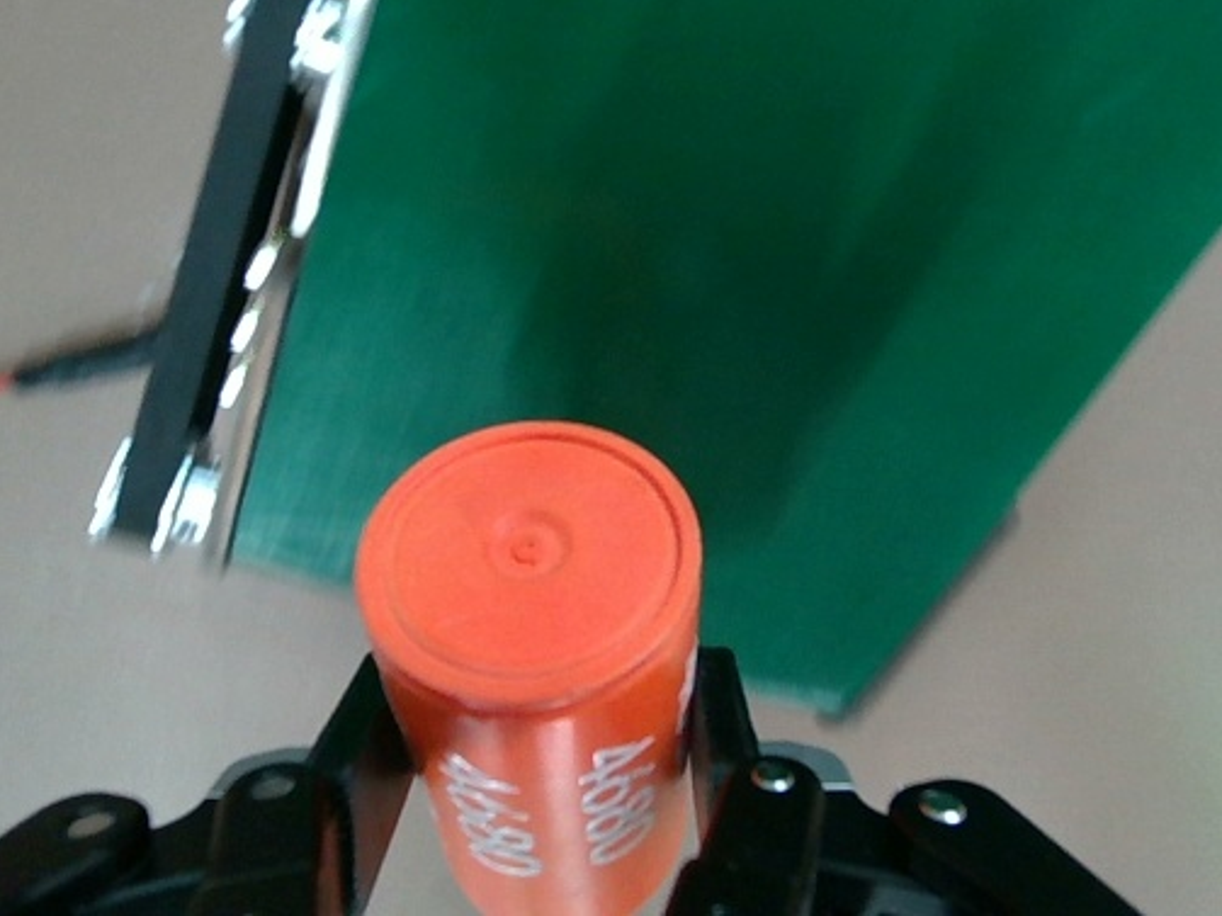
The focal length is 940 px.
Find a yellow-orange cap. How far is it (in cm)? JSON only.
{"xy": [530, 562], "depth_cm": 11.9}
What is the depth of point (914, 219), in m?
0.161
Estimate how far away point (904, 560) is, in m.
0.200
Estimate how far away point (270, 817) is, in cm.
10.8
